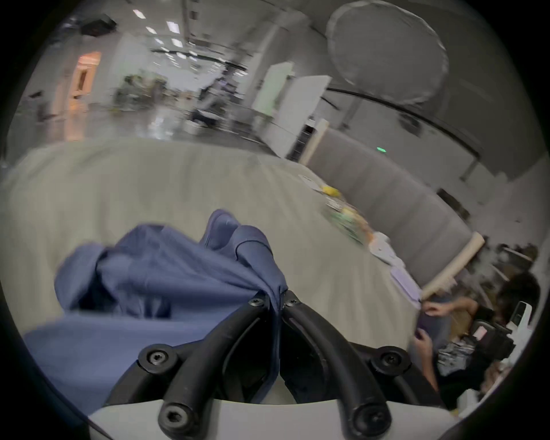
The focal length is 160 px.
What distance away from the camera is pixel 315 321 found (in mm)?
69

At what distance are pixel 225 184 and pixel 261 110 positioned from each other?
3587mm

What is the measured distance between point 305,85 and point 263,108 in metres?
1.159

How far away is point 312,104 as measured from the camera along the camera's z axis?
2.108m

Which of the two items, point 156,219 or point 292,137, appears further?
point 292,137

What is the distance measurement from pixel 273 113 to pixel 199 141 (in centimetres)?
187.2

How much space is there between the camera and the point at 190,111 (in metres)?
2.746

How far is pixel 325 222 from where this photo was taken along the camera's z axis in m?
0.578

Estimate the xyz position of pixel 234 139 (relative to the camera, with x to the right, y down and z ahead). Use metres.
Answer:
(-0.856, -1.709, 3.117)

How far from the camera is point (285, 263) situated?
34.4 cm

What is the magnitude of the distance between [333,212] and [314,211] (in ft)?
0.249

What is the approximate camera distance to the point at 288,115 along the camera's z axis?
269.5 centimetres

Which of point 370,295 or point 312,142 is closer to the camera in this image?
point 370,295

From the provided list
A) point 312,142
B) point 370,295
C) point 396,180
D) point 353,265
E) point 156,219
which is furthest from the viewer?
point 312,142

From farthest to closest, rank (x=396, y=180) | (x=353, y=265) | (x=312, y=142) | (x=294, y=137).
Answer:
(x=294, y=137)
(x=312, y=142)
(x=396, y=180)
(x=353, y=265)

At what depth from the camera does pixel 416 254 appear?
538 mm

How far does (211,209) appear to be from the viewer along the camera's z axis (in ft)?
1.232

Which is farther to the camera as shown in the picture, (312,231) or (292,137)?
(292,137)

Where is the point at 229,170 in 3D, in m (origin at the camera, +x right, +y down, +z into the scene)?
(-0.174, -0.191, 0.593)

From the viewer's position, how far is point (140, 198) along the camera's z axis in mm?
291

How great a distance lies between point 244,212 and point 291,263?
7.13 inches

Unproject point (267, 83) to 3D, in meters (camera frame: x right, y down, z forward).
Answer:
(-0.205, -3.457, 3.170)

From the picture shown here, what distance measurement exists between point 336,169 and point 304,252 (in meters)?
0.689
